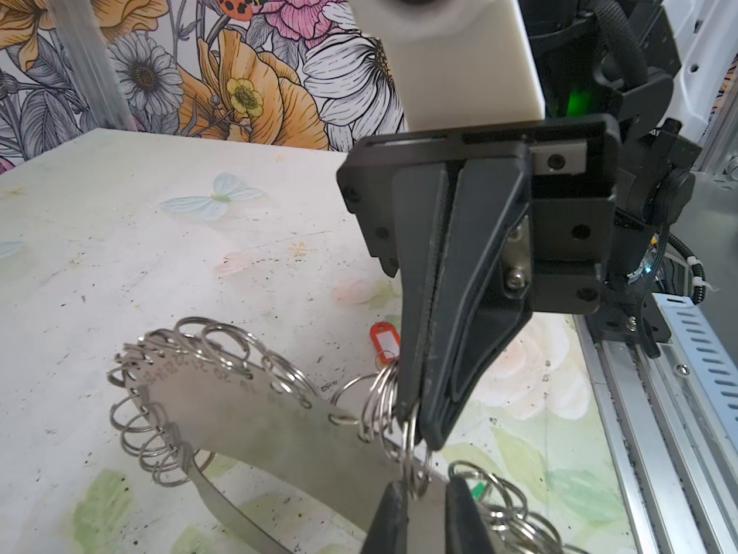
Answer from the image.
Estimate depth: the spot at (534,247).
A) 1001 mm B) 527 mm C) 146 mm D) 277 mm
C
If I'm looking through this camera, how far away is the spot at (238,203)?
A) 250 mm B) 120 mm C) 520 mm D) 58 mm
C
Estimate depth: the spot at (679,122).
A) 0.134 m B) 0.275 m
B
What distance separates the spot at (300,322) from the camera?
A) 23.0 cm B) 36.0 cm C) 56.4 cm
B
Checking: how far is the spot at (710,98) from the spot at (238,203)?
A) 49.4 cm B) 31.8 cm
A
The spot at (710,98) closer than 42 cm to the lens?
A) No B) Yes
B
